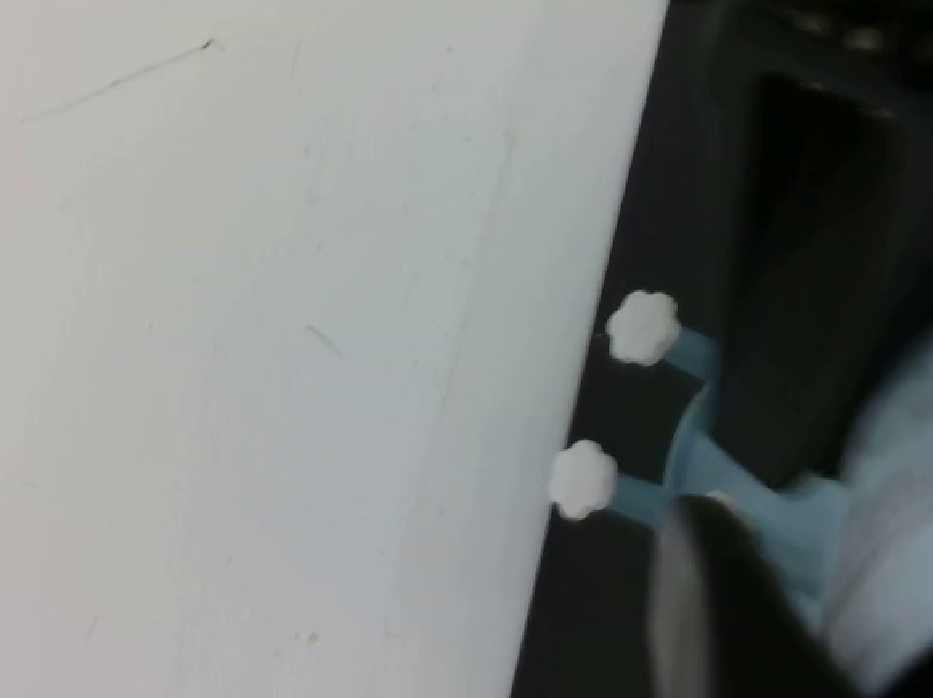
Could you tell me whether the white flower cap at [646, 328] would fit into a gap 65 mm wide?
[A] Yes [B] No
A
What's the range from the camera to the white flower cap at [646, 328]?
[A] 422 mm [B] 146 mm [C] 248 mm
A
